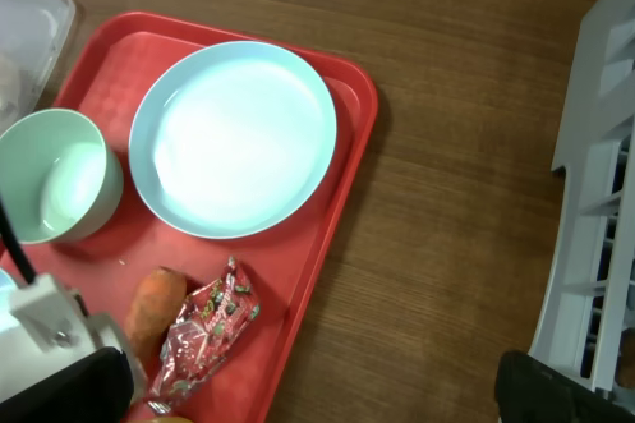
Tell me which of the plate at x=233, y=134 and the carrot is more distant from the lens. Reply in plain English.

The plate, I'd say.

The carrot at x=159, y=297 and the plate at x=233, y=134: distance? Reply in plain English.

Estimated: 15.6 centimeters.

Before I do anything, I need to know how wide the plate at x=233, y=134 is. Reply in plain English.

Just about 18.5 centimeters.

